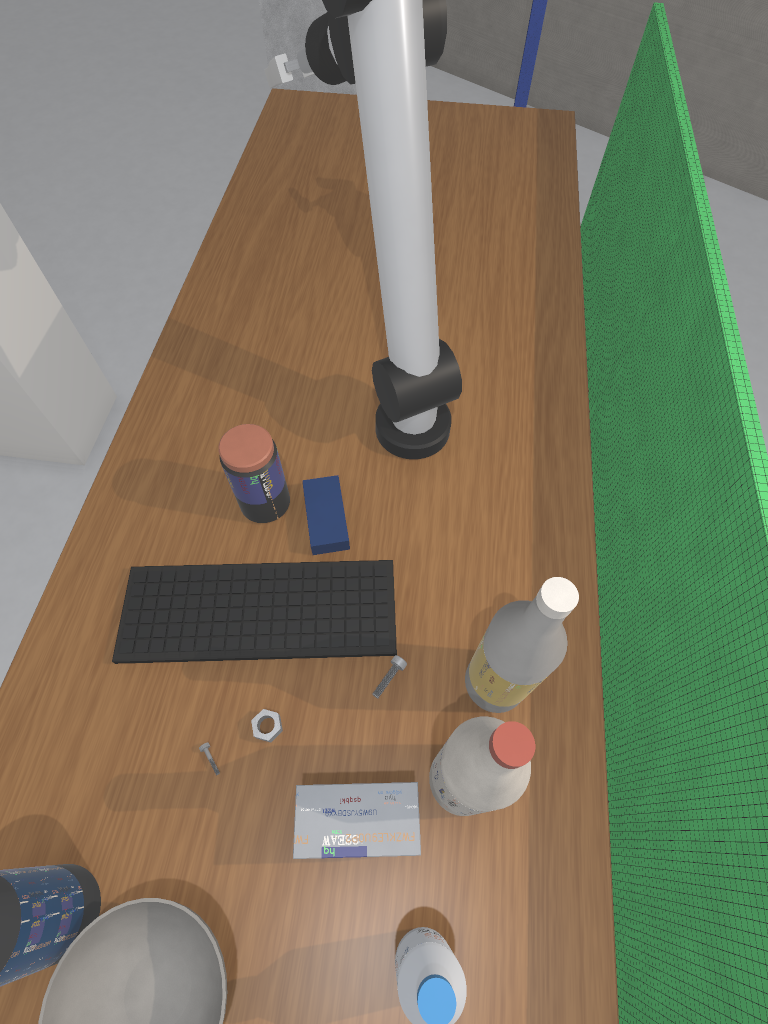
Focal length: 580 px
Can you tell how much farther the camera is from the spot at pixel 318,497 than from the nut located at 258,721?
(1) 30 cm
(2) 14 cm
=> 2
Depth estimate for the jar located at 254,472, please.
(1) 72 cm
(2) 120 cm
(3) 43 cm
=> 1
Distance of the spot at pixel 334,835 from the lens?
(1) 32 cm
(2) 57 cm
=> 2
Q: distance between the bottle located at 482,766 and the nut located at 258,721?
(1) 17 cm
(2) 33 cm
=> 2
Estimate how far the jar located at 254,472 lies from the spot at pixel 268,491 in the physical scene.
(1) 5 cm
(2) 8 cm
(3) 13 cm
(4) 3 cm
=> 1
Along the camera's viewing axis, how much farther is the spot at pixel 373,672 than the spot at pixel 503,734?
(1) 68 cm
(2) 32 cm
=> 2
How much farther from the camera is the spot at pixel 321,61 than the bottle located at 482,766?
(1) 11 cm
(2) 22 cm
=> 2
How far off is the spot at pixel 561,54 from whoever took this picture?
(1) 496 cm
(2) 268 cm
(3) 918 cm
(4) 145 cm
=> 2
